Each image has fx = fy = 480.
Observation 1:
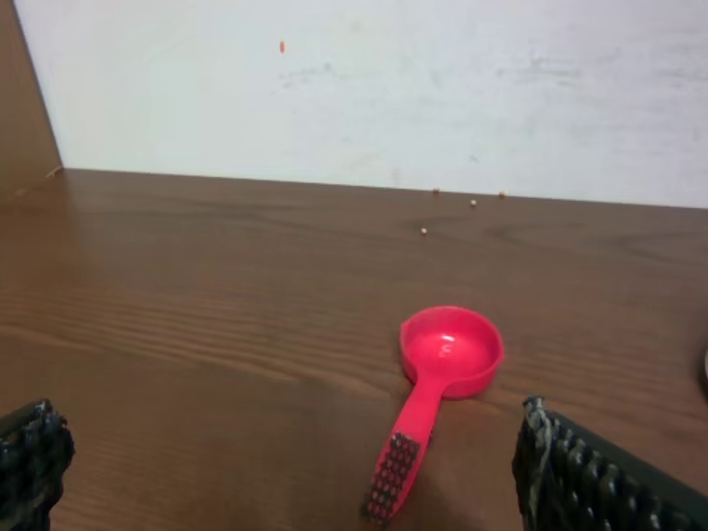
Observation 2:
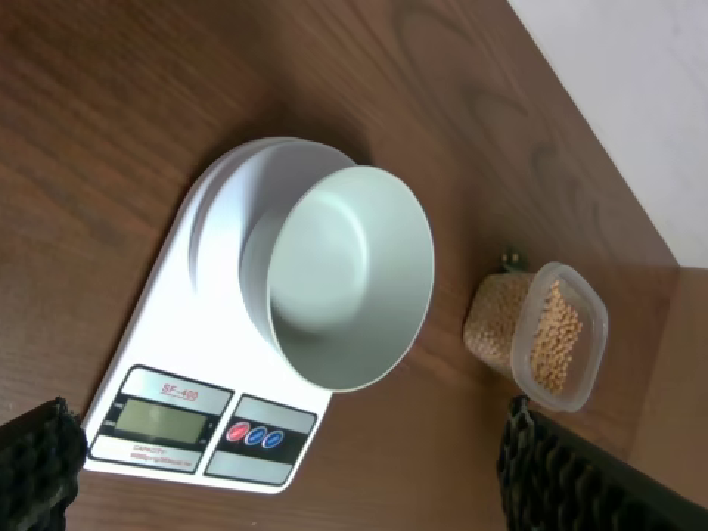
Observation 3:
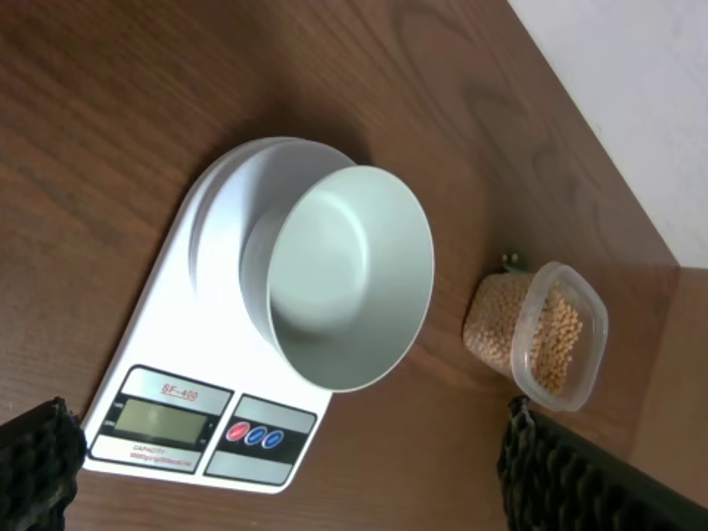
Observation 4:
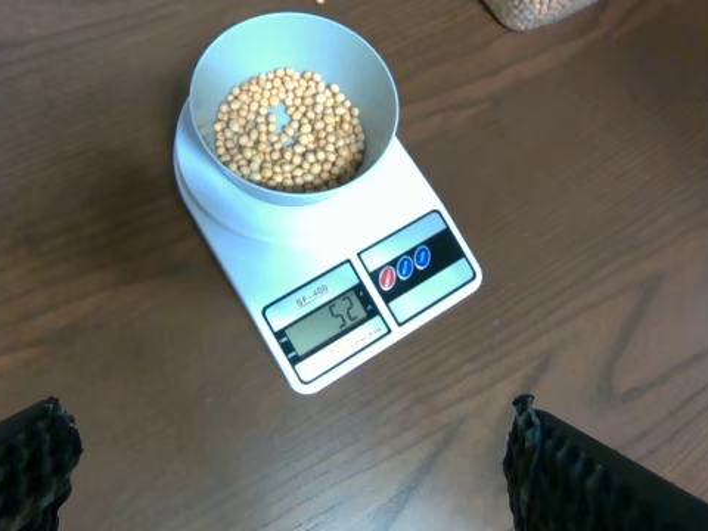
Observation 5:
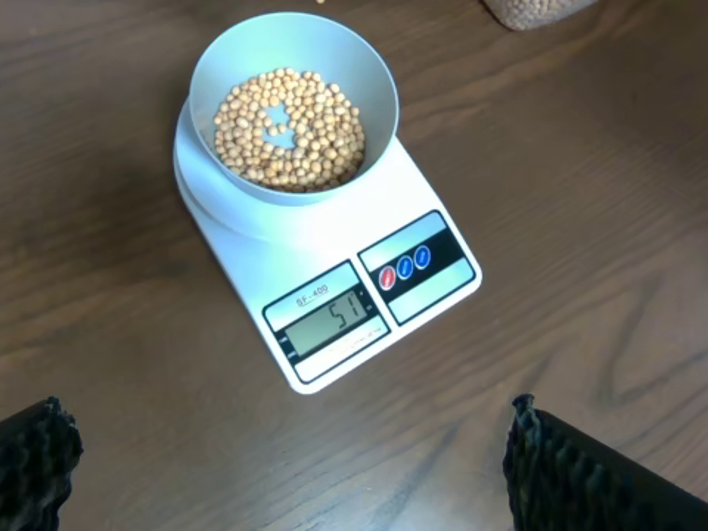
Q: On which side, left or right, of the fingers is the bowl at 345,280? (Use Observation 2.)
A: right
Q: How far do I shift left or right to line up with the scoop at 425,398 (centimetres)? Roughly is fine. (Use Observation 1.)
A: 8 cm right
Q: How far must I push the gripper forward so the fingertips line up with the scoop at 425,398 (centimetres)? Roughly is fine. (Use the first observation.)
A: 15 cm
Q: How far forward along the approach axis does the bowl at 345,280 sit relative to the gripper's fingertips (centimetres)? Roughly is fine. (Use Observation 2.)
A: 20 cm
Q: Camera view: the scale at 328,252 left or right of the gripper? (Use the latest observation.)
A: right
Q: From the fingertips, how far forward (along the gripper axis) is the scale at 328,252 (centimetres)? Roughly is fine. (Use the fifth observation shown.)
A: 21 cm
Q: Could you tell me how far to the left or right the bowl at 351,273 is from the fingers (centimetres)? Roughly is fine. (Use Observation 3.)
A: 4 cm right
